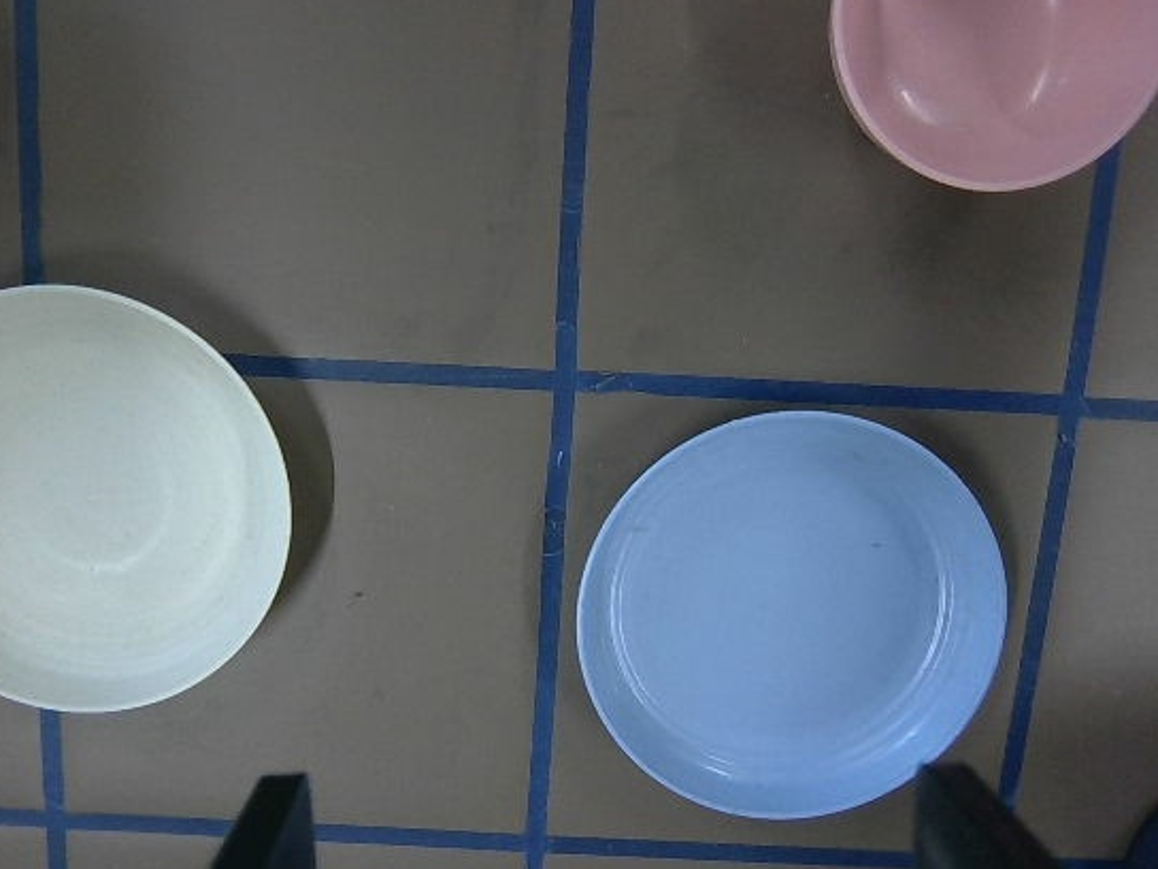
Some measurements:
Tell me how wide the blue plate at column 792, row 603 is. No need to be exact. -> 20 centimeters.
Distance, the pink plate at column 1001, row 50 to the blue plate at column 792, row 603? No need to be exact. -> 26 centimeters.
